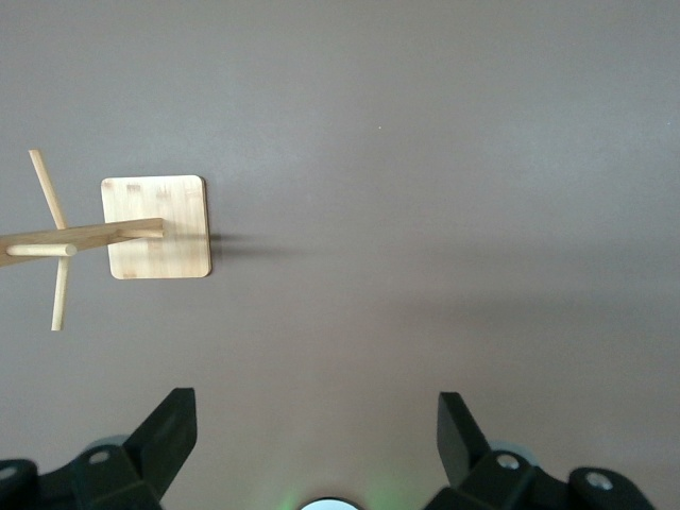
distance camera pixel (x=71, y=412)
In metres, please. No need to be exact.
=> That's 0.70 m.
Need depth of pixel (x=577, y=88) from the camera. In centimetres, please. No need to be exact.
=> Estimated at 61 cm.
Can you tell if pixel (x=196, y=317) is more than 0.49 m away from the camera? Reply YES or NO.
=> YES.
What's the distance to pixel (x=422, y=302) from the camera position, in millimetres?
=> The depth is 660 mm.
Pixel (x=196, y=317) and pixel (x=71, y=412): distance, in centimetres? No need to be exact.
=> About 28 cm.
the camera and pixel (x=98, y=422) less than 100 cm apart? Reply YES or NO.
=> YES.
